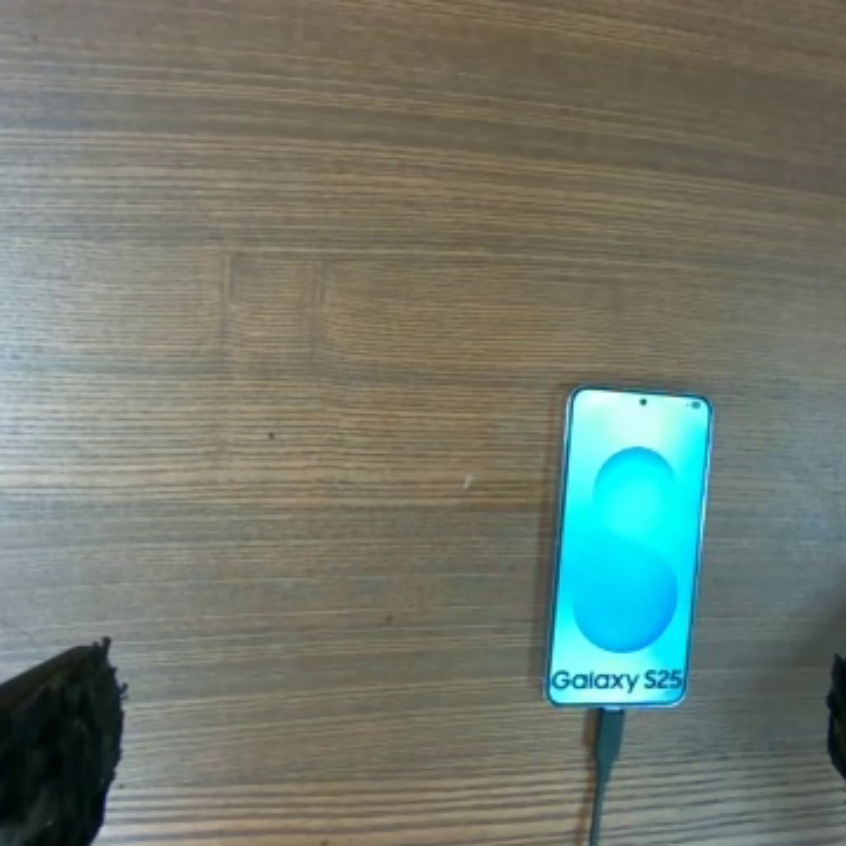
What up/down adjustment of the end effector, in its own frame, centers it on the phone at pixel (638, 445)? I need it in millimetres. down 88
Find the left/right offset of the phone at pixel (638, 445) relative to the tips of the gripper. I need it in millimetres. right 67
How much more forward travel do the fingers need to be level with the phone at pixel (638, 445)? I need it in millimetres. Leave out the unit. 237
